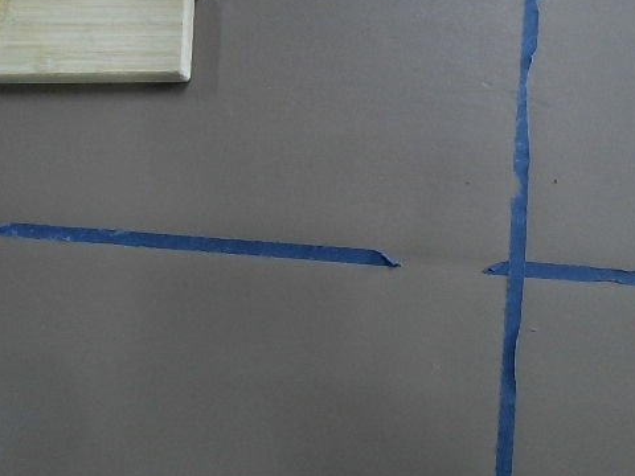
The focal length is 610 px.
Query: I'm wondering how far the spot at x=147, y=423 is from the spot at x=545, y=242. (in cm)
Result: Best guess: 27.9 cm.
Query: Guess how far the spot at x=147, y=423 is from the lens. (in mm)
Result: Estimated at 402 mm.
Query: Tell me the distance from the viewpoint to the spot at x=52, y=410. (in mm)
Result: Approximately 410 mm.
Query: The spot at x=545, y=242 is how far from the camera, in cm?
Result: About 38.2 cm.
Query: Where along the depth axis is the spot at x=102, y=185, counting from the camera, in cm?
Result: It's 41.5 cm away.
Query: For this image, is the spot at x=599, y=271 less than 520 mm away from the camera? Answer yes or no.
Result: yes
